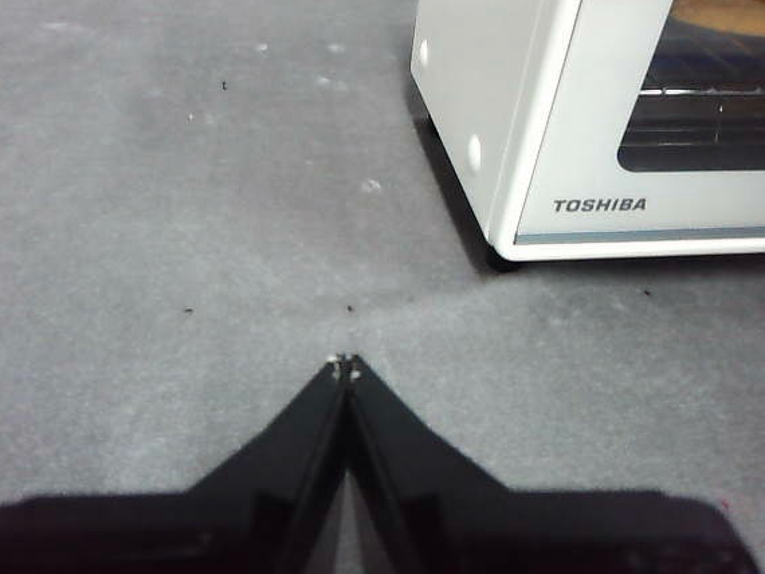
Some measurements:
How far should the hand move laterally to line up with the oven at pixel (x=604, y=106) (centimetres)? Digits only. Count right as positive. -> 9.4
Looking at this photo, what's the depth of the oven at pixel (x=604, y=106) (centimetres)? Digits only. -> 22.4
Identify whether the end effector should move up or down in the wrist image to point at the oven at pixel (x=604, y=106). -> up
